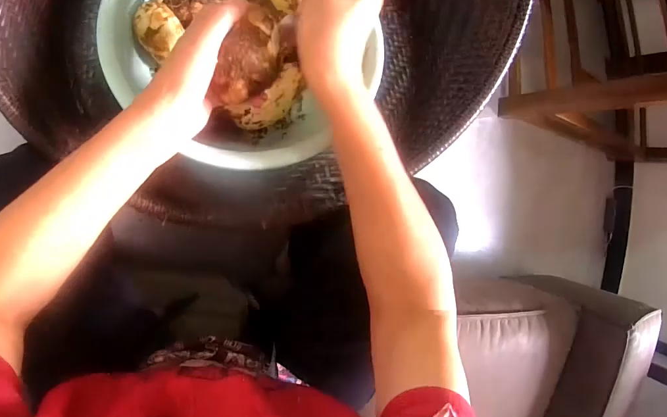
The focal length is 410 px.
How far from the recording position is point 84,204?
264 millimetres

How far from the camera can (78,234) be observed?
27.2 centimetres

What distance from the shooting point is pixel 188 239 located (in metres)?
0.77

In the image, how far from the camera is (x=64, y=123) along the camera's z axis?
350 mm

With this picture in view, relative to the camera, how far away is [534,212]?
1.16 metres

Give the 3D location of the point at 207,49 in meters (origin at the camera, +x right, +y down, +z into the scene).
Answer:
(-0.089, -0.120, 0.277)

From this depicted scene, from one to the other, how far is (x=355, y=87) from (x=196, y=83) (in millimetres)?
122

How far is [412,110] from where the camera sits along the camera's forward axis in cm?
52.2

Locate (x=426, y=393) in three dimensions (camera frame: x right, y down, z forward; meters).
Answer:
(0.078, 0.137, 0.280)

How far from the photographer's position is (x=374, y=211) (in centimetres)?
34.1

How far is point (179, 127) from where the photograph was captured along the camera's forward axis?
30.0cm

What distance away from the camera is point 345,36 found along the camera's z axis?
28.2 centimetres

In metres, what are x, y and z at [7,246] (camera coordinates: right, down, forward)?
(-0.239, 0.030, 0.229)
